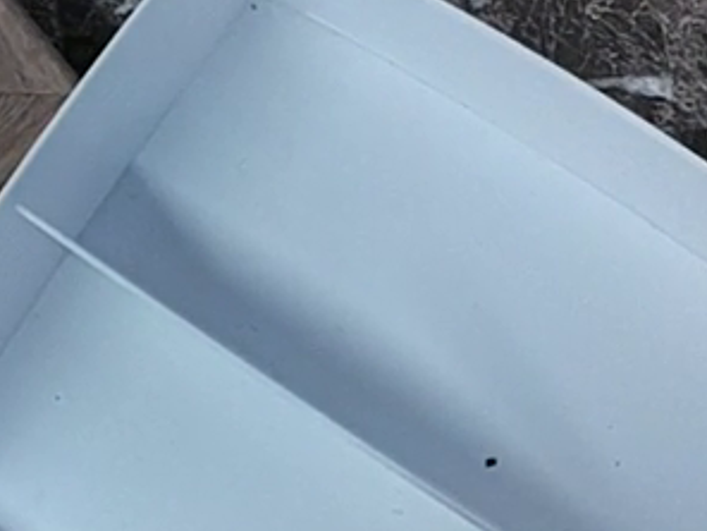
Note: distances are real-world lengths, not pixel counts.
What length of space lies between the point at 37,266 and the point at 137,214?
0.088ft

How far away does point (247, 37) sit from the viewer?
195 millimetres

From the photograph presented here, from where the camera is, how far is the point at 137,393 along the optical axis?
17.7cm

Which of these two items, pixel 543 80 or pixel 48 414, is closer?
pixel 543 80

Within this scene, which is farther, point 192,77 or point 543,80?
point 192,77

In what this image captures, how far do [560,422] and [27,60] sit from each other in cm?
14.3

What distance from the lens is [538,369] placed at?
175 mm

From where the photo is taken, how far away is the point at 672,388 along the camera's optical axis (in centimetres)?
17.3

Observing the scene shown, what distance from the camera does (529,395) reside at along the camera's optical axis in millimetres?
174

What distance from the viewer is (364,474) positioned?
172 mm

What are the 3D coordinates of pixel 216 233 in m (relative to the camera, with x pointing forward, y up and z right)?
(0.185, 0.007, -0.031)

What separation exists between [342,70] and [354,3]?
21 mm

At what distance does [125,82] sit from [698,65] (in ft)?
0.46

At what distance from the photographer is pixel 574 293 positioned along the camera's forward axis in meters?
0.18

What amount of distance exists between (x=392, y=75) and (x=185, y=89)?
0.05 m

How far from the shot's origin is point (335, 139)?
0.19 m

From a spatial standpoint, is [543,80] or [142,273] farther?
[142,273]

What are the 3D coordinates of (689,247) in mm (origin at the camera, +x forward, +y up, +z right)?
(179, 5, 78)

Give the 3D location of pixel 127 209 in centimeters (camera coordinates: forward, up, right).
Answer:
(18.7, 1.3, -5.3)

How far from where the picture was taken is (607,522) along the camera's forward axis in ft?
0.55

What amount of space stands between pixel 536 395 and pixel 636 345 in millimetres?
26
